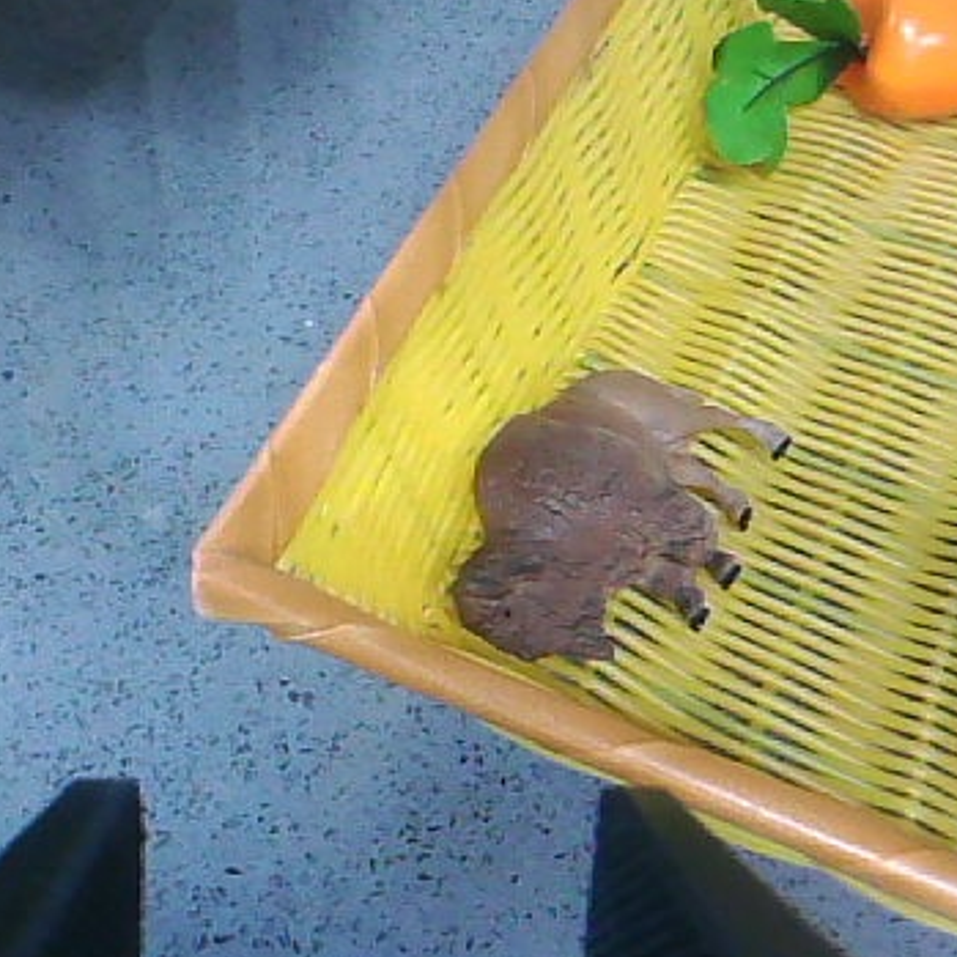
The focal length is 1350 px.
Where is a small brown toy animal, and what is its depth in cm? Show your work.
Position in the image: (588, 483)
Endpoints: (477, 473), (735, 574)
Span in the image = √((735 − 477)² + (574 − 473)²) = 277 px
Real span ≈ 6.0 cm
Depth = focal length × real span / span in the image = 1350 × 6.0 / 277 = 29.2 cm
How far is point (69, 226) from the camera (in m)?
0.398
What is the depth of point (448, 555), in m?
0.298
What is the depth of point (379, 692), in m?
0.313
